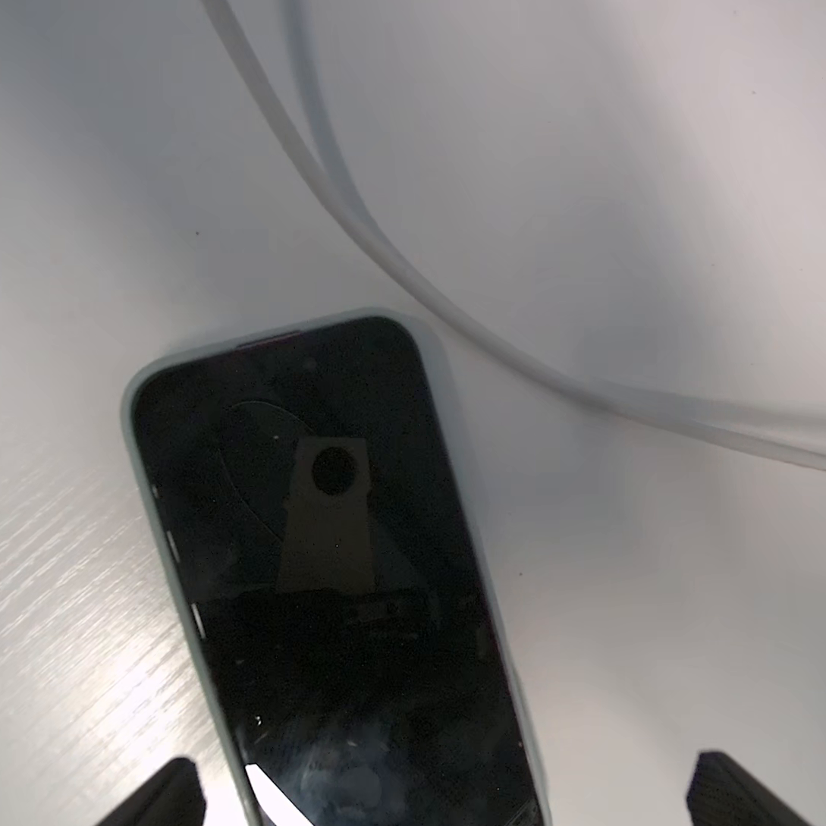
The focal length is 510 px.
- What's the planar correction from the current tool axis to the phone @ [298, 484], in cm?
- left by 3.6 centimeters, then up by 3.0 centimeters
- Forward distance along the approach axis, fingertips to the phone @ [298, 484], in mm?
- 47 millimeters
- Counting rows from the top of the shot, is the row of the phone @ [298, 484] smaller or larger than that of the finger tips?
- smaller
